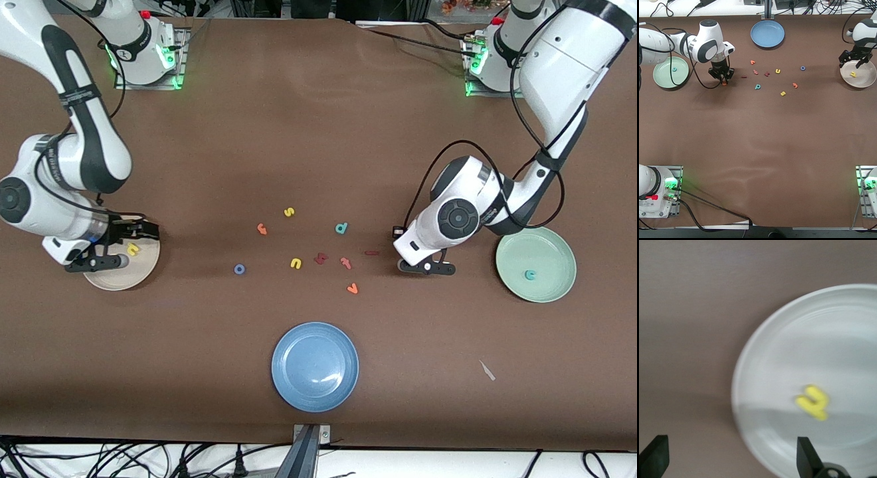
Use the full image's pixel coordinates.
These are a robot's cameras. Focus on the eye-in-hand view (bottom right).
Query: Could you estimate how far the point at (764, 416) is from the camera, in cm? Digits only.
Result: 22.4
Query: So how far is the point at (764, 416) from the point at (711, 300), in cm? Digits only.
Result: 12.8
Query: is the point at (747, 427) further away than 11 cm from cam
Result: yes
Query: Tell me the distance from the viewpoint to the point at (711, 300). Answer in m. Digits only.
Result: 0.213
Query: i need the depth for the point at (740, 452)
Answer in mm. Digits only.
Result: 251
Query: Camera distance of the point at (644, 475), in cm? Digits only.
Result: 11.2
